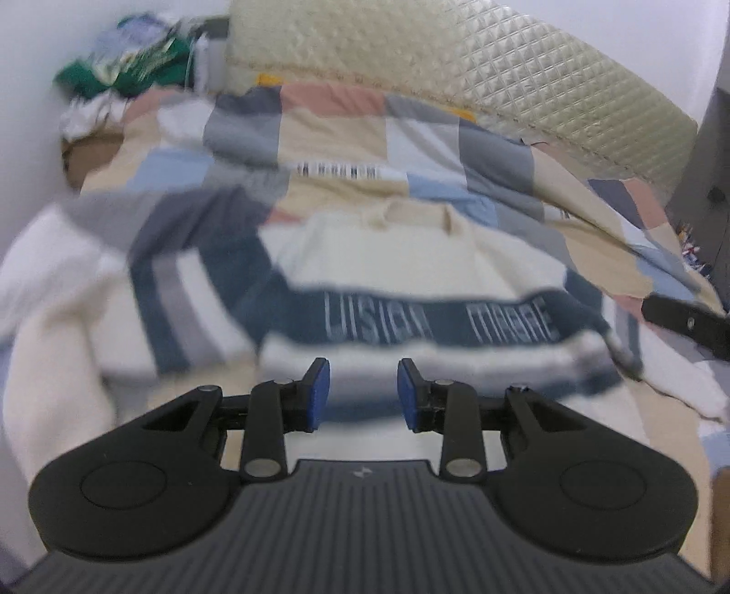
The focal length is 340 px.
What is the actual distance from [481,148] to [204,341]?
0.66 meters

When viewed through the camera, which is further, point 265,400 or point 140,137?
point 140,137

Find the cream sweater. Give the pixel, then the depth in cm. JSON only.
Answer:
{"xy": [388, 256], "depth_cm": 49.7}

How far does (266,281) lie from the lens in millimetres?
369

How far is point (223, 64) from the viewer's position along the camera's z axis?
36.50 inches

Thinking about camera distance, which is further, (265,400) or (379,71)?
(379,71)

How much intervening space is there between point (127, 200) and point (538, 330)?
0.62 metres

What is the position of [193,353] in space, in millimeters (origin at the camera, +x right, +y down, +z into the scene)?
(-178, 70, 317)

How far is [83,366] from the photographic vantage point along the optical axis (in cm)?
23.8

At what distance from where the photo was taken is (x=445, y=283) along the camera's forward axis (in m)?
0.48

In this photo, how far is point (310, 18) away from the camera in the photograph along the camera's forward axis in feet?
2.67

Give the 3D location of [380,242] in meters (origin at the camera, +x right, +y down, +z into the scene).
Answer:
(0.024, -0.067, 0.519)

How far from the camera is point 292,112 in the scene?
0.70 m

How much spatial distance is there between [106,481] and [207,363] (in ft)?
0.98

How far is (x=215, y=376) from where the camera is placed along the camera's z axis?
0.32m

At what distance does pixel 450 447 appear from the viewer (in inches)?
2.64

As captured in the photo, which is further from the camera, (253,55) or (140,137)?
(253,55)

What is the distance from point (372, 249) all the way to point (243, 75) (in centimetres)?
89.6

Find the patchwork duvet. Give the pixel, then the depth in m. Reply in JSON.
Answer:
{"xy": [329, 137], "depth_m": 0.683}
